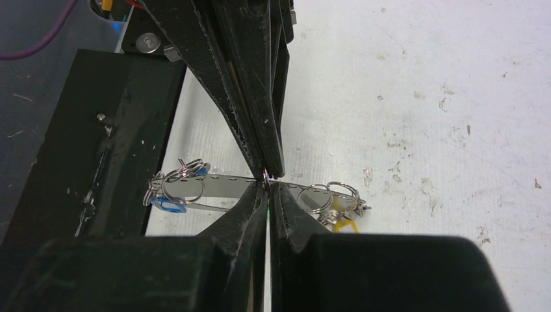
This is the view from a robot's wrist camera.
**Question:** Which is the far one, the surface at (14, 155) or the surface at (326, 25)?
1: the surface at (326, 25) 2: the surface at (14, 155)
**Answer:** 1

**Question:** Which is the far one, the surface at (366, 58) or the surface at (396, 203)?
1: the surface at (366, 58) 2: the surface at (396, 203)
**Answer:** 1

**Question:** How far back from the lens is the surface at (87, 97)?
1: 23.1 cm 2: 16.3 cm 3: 46.5 cm 4: 32.8 cm
**Answer:** 4

**Question:** what is distance of the surface at (140, 89) to the camera
1: 33.4 cm 2: 63.1 cm
**Answer:** 1

**Question:** Along the viewing direction, how far away is the surface at (15, 195)?
1: 6.5 cm 2: 13.8 cm 3: 29.2 cm
**Answer:** 3

**Question:** Please give distance of the surface at (366, 58) from the surface at (87, 97).
1: 65.5 cm 2: 34.3 cm
**Answer:** 2

